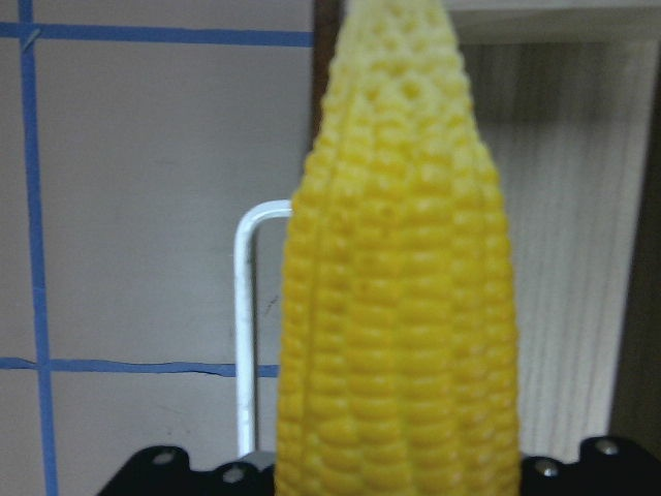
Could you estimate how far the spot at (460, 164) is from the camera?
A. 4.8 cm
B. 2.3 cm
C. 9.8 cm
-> C.
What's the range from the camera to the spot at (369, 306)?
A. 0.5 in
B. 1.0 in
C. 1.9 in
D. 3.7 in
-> D.
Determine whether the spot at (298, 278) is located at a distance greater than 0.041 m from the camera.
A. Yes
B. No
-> A.
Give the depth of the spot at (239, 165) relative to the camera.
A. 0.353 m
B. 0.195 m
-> A.
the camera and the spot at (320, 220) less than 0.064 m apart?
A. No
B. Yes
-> A.
